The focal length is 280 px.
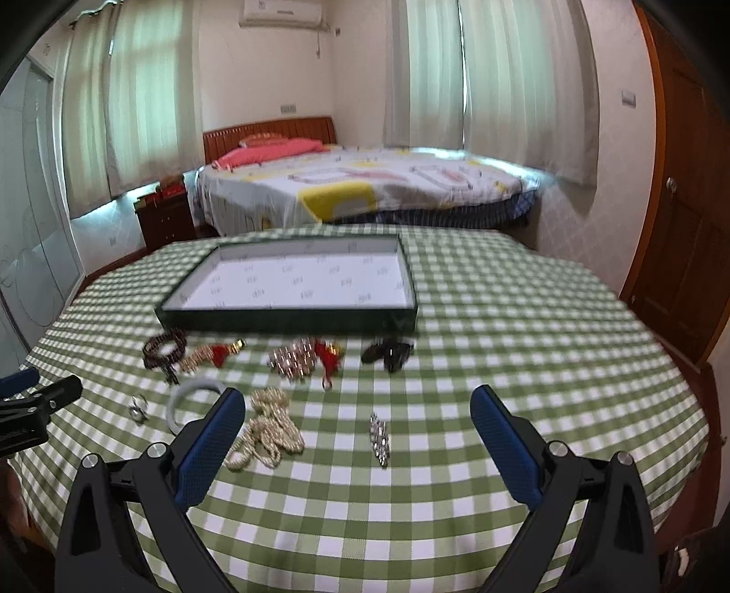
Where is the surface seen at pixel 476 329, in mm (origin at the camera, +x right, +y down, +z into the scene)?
(140, 18, 304)

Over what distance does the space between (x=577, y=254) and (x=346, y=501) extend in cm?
177.6

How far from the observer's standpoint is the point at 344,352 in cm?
28.4

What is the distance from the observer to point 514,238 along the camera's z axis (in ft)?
5.15

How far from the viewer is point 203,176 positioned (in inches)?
68.43

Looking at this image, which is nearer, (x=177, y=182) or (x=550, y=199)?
(x=550, y=199)

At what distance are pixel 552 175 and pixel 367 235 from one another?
4.863 ft

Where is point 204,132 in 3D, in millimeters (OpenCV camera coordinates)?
(-1363, -1642, 1858)

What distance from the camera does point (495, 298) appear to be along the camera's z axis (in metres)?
0.35

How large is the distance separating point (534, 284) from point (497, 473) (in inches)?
12.95

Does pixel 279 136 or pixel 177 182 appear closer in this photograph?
pixel 177 182

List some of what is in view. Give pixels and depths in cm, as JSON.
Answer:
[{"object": "green-checked worktop", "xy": [502, 319], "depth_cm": 31.5}, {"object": "dark clip", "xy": [388, 353], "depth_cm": 26.1}, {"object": "bed", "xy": [365, 187], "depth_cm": 70.1}, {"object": "shallow green tray", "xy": [292, 314], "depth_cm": 29.1}, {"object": "sparkly brooch", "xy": [379, 438], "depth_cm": 20.2}]

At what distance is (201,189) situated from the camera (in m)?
1.75

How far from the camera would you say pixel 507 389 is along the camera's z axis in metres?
0.23

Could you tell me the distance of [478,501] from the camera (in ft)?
0.49

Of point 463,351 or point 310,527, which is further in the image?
point 463,351

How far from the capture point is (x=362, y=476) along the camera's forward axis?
0.579ft

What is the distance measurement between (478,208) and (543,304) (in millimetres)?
850
